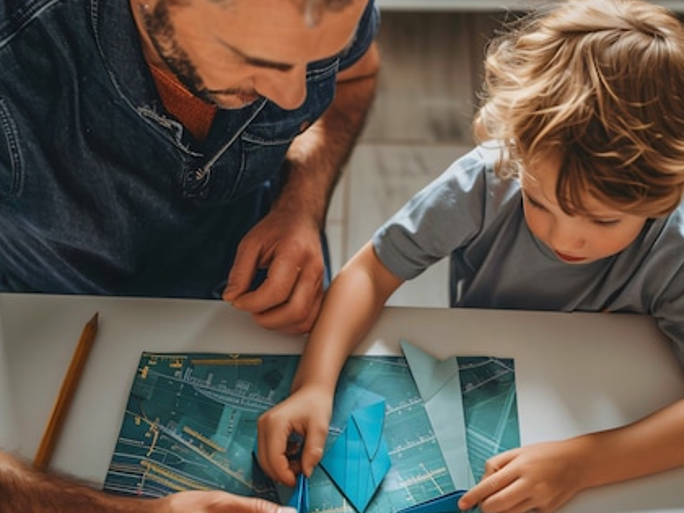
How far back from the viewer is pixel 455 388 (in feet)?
3.05

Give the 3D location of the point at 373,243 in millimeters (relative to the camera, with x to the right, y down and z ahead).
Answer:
(38, -16, 1043)

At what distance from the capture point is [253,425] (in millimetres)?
904

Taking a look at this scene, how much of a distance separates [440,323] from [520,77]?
0.93 feet

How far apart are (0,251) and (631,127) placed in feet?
2.61

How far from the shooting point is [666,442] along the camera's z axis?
0.87 metres

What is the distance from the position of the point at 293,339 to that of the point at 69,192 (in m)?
0.29

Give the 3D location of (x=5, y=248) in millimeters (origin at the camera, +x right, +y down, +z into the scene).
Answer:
(-426, -10, 1129)

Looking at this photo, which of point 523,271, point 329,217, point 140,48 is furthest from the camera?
point 329,217

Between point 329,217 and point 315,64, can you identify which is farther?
point 329,217

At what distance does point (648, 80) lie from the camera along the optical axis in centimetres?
85

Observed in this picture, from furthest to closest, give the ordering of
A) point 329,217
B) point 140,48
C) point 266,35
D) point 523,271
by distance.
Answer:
point 329,217, point 523,271, point 140,48, point 266,35

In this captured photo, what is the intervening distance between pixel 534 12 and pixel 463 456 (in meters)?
0.52

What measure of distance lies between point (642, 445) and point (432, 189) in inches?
14.6

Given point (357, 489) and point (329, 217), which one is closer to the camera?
point (357, 489)

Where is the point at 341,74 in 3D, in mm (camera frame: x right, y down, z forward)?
(-1, -256, 1229)

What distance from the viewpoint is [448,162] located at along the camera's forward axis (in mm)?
1988

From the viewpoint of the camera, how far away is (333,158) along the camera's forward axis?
1233mm

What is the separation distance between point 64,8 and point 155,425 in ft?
1.39

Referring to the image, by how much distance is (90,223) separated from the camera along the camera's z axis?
1010 mm

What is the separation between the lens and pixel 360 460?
0.88 m

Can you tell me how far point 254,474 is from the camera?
2.87ft
